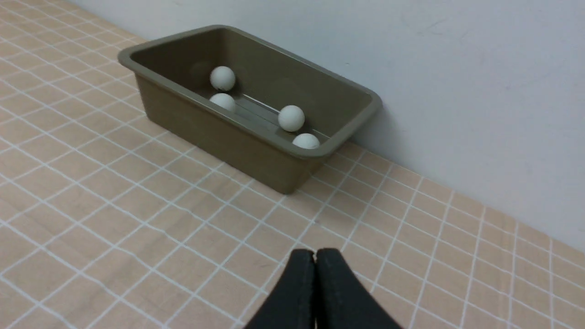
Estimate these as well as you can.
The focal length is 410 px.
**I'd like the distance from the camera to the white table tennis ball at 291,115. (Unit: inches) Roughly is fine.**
24 inches

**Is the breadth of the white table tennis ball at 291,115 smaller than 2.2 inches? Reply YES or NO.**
YES

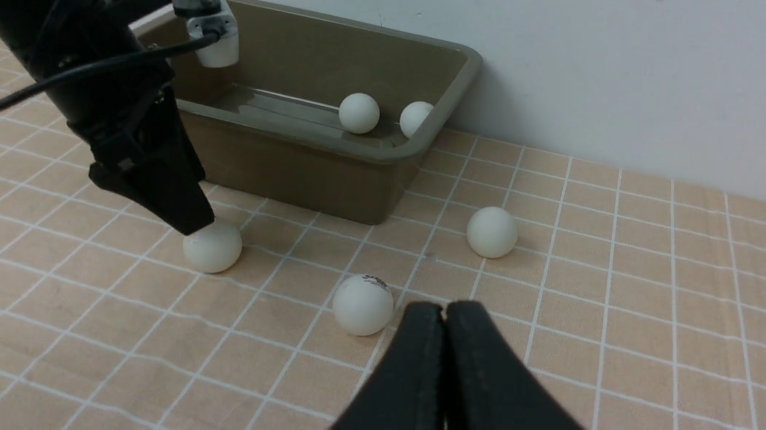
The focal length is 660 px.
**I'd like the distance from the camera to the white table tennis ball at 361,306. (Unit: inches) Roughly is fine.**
17 inches

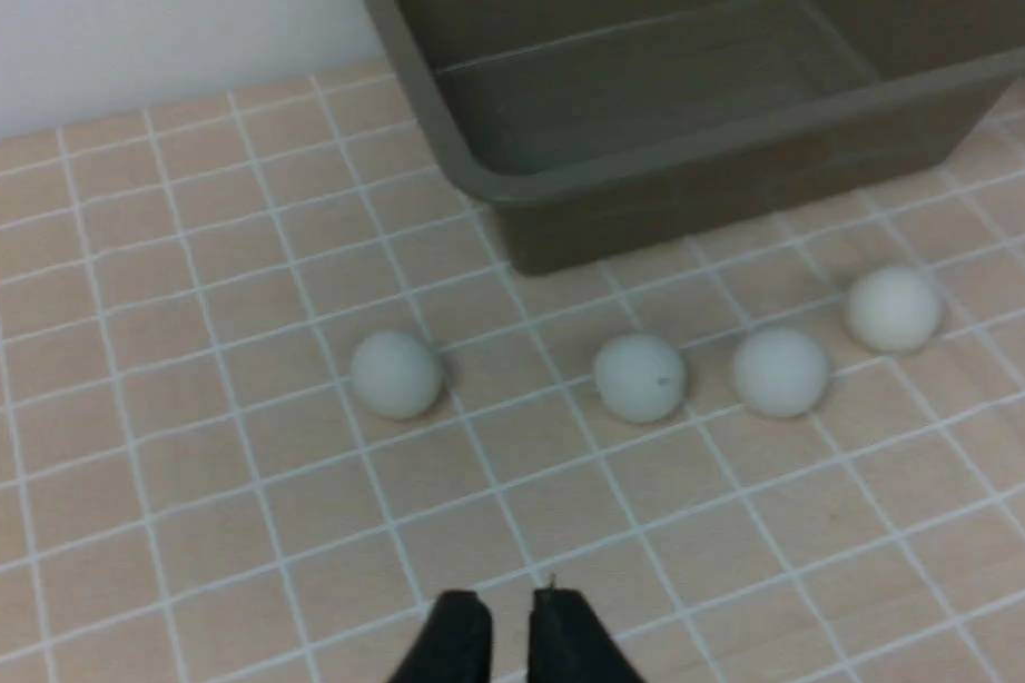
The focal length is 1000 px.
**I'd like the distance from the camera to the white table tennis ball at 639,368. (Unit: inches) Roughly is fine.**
16 inches

